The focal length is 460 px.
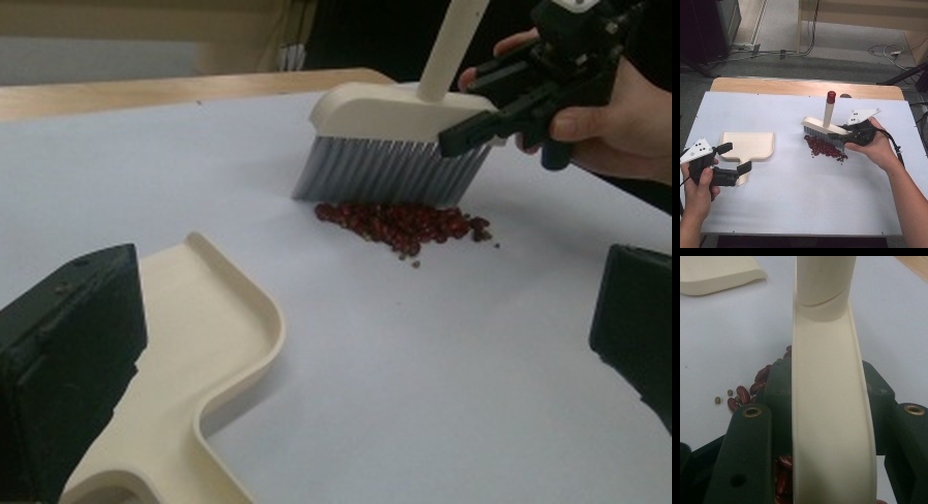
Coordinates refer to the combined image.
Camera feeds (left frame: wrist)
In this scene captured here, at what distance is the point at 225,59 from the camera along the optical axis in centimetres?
174.5

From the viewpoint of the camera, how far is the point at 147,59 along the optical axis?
1.570m

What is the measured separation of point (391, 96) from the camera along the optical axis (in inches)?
11.91

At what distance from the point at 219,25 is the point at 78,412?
71.33 inches

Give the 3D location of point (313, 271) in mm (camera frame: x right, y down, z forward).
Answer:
(-14, 13, 294)

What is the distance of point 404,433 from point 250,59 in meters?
1.825

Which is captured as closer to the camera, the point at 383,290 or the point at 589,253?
the point at 383,290

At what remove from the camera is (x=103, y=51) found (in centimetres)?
145.8

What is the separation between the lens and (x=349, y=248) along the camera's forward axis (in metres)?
0.324

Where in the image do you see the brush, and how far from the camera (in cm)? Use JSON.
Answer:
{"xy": [393, 116], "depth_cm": 30.8}

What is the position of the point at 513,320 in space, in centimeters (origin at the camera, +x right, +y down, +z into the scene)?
(12.0, 4.6, 31.3)

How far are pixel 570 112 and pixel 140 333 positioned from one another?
0.326m

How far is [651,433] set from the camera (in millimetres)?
269

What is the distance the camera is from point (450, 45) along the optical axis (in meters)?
0.289

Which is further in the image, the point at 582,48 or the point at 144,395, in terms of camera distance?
the point at 582,48

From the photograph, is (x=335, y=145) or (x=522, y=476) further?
(x=335, y=145)

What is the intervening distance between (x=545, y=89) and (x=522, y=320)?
0.162m

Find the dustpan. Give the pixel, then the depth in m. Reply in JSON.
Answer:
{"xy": [190, 347], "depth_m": 0.221}

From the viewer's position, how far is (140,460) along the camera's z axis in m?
0.174
